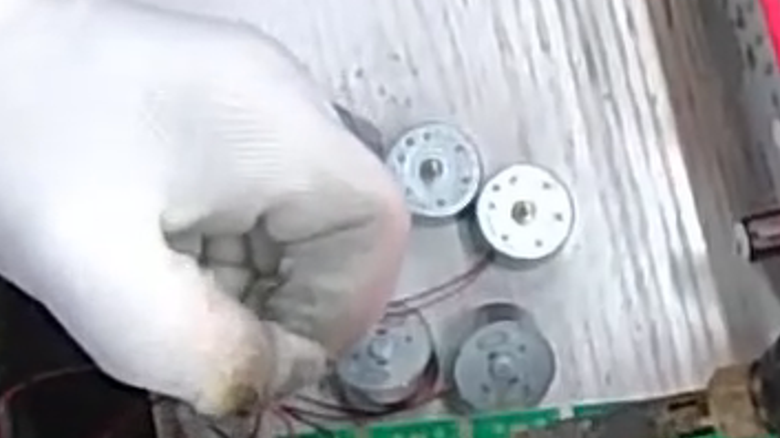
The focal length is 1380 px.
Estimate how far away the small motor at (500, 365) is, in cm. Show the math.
Opposite edges: (444, 359), (555, 359)
Real size ≈ 2.6 cm
Size in pixels = 555 − 444 = 111 px
Depth = focal length × real size ÷ size in pixels = 1380 × 2.6 ÷ 111 = 32.3 cm
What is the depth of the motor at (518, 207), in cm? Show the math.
Opposite edges: (473, 212), (575, 212)
Real size ≈ 2.5 cm
Size in pixels = 575 − 473 = 102 px
Depth = focal length × real size ÷ size in pixels = 1380 × 2.5 ÷ 102 = 33.8 cm
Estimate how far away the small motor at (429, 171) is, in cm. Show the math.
Opposite edges: (434, 122), (434, 221)
Real size ≈ 2.4 cm
Size in pixels = 221 − 122 = 99 px
Depth = focal length × real size ÷ size in pixels = 1380 × 2.4 ÷ 99 = 33.5 cm
